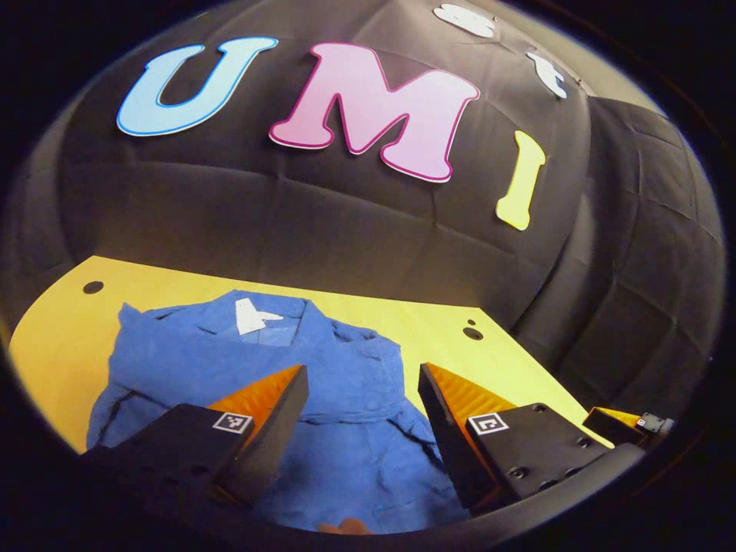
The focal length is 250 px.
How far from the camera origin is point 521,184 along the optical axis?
0.518m

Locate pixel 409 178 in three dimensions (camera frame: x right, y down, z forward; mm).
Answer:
(83, -222, 450)

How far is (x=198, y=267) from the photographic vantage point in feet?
1.453

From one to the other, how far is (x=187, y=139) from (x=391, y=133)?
1.290 feet

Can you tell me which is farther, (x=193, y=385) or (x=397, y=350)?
(x=397, y=350)

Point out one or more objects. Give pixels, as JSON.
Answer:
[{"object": "blue garment", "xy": [270, 368]}, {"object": "wooden bench", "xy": [64, 330]}]

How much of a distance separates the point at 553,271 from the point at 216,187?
1.048 metres

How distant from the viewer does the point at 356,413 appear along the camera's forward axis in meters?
0.256

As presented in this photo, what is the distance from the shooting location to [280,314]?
43.0cm

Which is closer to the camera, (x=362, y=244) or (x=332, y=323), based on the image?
(x=332, y=323)

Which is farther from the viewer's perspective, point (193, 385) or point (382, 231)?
point (382, 231)

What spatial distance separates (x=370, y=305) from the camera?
558 millimetres

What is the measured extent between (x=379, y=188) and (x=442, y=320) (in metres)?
0.379

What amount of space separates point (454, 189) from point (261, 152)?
40.0 centimetres

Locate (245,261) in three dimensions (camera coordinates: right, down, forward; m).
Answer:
(-0.255, -0.037, 0.466)

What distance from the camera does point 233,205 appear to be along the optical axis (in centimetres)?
39.8

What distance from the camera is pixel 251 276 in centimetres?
48.9

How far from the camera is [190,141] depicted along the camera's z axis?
0.979 feet
